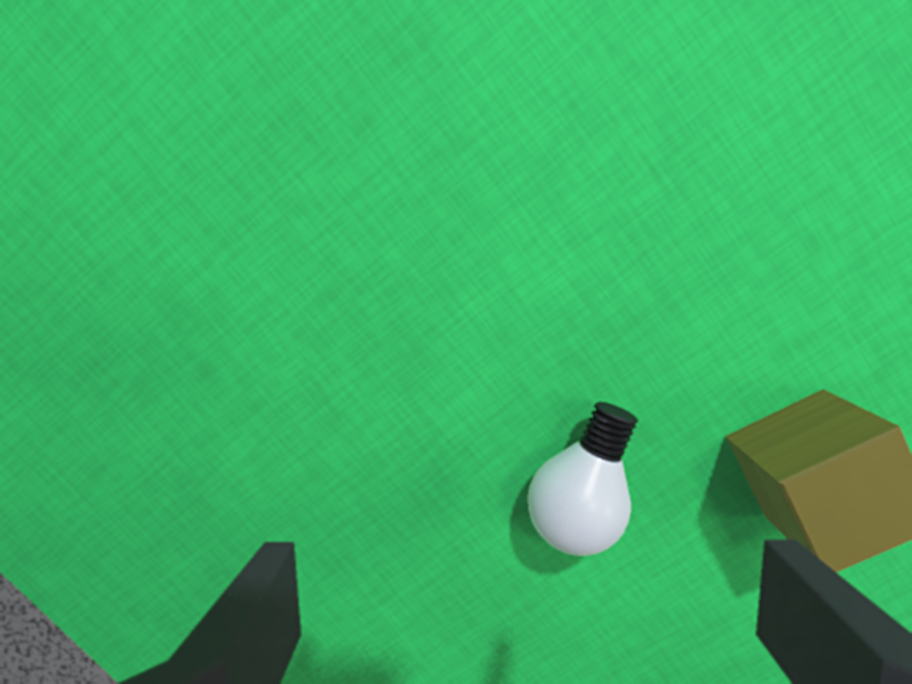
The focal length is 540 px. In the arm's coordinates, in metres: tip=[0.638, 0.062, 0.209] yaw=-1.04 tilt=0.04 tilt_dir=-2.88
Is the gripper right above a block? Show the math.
Block: pixel (830, 478)
Going straight down, the gripper lands at: (495, 369)
Offset right in the image ≈ 0.108 m
Offset up in the image ≈ -0.027 m
Image right, in the arm's axes = (cos(yaw), sin(yaw)) = (cos(-1.04), sin(-1.04)) = (0.506, -0.862)
Image up, in the arm's axes = (-sin(yaw), cos(yaw)) = (0.862, 0.506)
Move = offset right × image right + offset up × image up = 0.108 × (0.506, -0.862) + (-0.027) × (0.862, 0.506) = (0.031, -0.107) m
New position = tip + move = (0.638, 0.062) + (0.031, -0.107) = (0.669, -0.045) m
Distance to move = √(0.031² + (-0.107)²) = 0.111 m
Lined up (within 0.02 m)? 0.111 ≥ 0.02, so no
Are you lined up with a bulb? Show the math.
Bulb: pixel (586, 486)
Going straight down, the gripper lands at: (495, 369)
Offset right in the image ≈ 0.031 m
Offset up in the image ≈ -0.034 m
Image right, in the arm's axes = (cos(yaw), sin(yaw)) = (cos(-1.04), sin(-1.04)) = (0.506, -0.862)
Image up, in the arm's axes = (-sin(yaw), cos(yaw)) = (0.862, 0.506)
Move = offset right × image right + offset up × image up = 0.031 × (0.506, -0.862) + (-0.034) × (0.862, 0.506) = (-0.014, -0.044) m
New position = tip + move = (0.638, 0.062) + (-0.014, -0.044) = (0.624, 0.018) m
Distance to move = √((-0.014)² + (-0.044)²) = 0.046 m
Lined up (within 0.02 m)? 0.046 ≥ 0.02, so no
